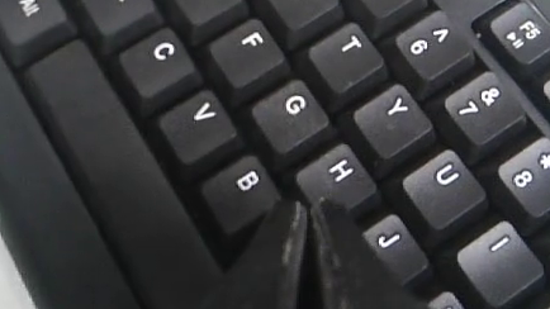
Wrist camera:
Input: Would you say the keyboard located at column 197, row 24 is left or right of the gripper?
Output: left
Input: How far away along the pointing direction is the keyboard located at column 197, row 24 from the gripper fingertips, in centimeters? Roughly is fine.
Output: 5 centimeters
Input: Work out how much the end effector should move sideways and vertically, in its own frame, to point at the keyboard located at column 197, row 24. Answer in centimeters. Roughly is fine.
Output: left by 3 centimeters and up by 4 centimeters
